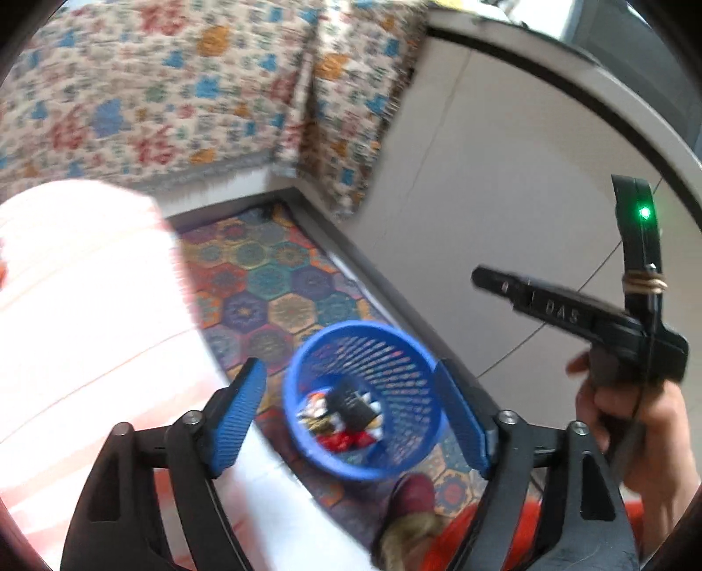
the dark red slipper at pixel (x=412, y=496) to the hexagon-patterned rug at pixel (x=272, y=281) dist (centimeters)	68
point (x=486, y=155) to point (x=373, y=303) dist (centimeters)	54
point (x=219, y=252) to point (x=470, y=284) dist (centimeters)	74
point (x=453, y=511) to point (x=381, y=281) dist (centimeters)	67
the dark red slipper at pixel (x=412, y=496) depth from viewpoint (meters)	0.43
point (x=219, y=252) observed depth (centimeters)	80
